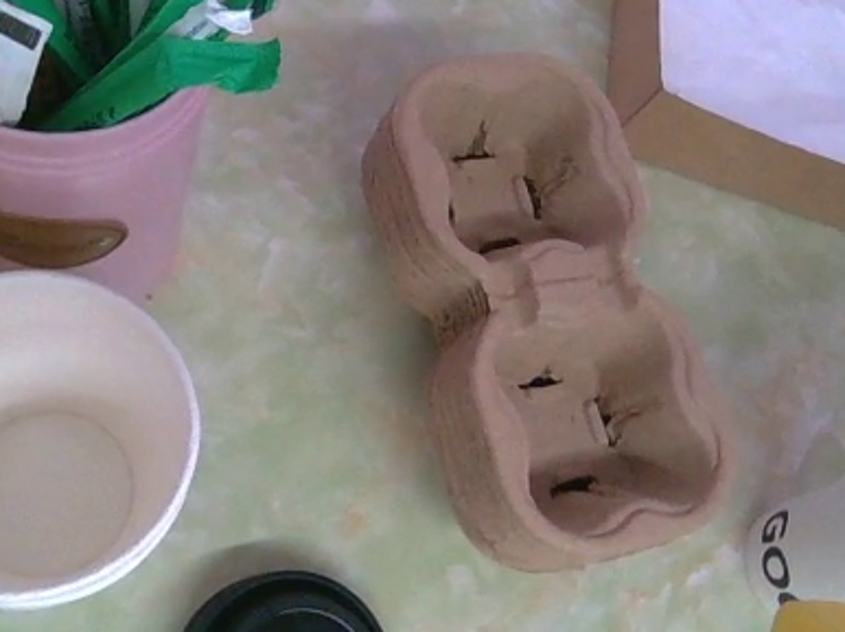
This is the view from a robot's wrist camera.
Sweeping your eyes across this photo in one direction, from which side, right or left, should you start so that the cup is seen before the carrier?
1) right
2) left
1)
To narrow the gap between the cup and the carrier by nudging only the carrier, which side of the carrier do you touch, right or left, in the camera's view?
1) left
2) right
1)
